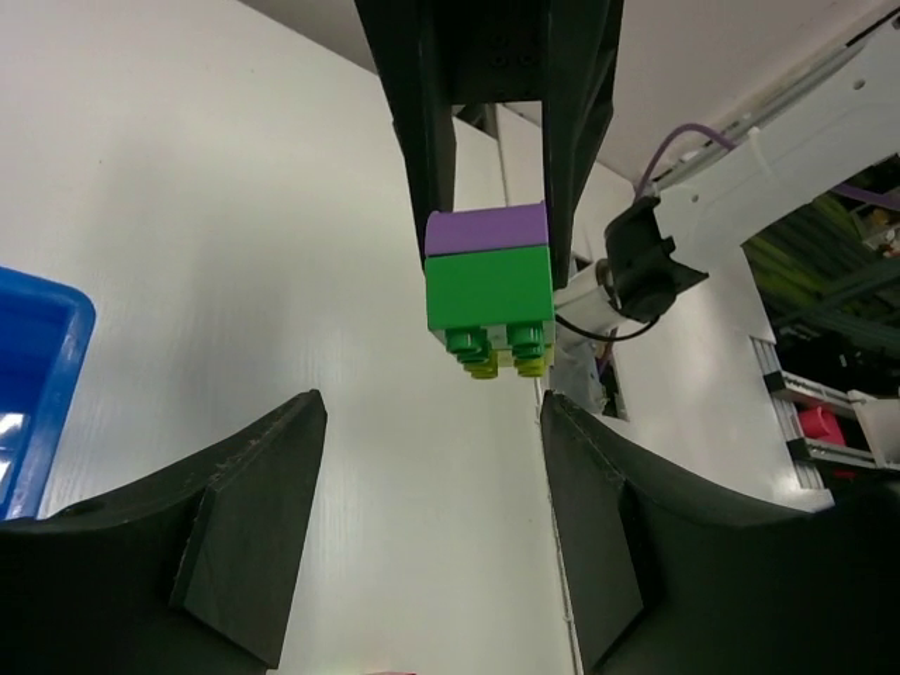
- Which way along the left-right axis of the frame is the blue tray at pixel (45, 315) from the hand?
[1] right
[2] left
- 2
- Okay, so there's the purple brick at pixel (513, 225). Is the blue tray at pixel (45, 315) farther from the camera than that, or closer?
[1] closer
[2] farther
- 2
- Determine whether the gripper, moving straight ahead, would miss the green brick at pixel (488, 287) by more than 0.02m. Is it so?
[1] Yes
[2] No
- 1
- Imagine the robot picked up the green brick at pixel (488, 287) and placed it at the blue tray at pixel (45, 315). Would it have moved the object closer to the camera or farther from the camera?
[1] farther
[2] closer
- 1
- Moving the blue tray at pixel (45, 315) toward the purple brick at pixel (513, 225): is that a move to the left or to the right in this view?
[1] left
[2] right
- 2
